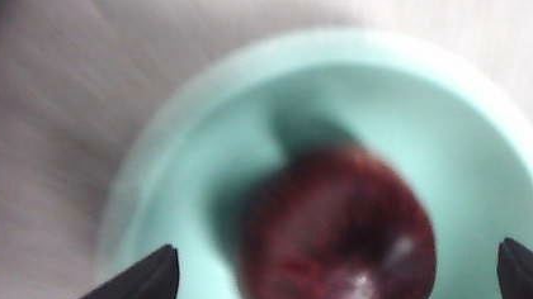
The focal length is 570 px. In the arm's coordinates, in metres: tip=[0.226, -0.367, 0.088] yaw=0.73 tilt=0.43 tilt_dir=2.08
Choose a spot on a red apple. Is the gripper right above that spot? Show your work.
Red apple: at (338, 252)
Where the gripper would land: (337, 245)
Error right in the image ≈ 0.000 m
Error up in the image ≈ -0.001 m
Image right, in the arm's axes = (cos(yaw), sin(yaw)) = (cos(0.73), sin(0.73)) = (0.745, 0.667)
Image up, in the arm's axes = (-sin(yaw), cos(yaw)) = (-0.667, 0.745)
Move = error right × image right + error up × image up = 0.000 × (0.745, 0.667) + (-0.001) × (-0.667, 0.745) = (0.001, -0.001) m
Goal = tip + move = (0.226, -0.367) + (0.001, -0.001) = (0.227, -0.368) m
Distance to move = √(0.001² + (-0.001)²) = 0.001 m
Lined up (within 0.02 m)? 0.001 < 0.02, so yes
